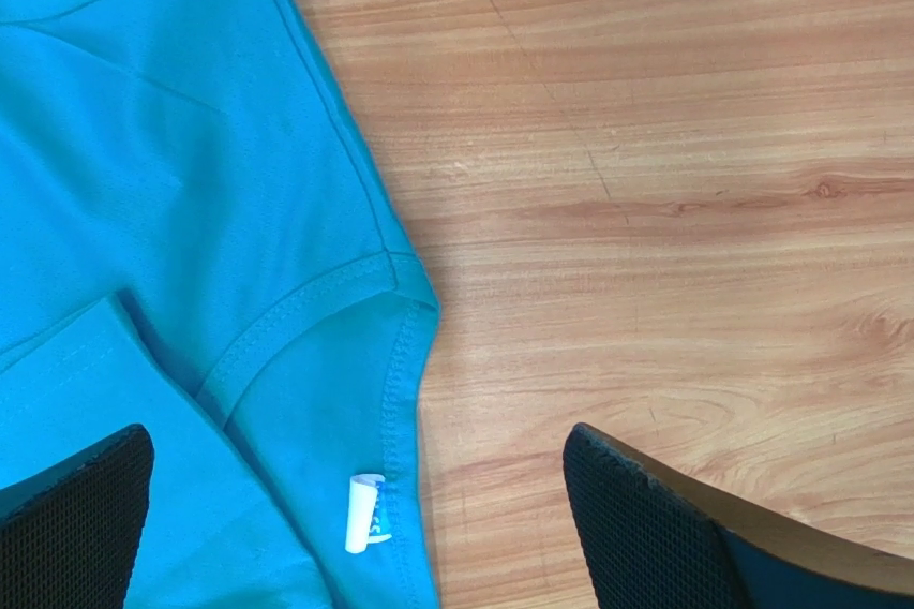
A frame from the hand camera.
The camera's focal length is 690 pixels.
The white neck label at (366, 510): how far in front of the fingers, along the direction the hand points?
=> 3.6 centimeters
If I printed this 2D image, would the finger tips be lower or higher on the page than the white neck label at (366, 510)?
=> higher
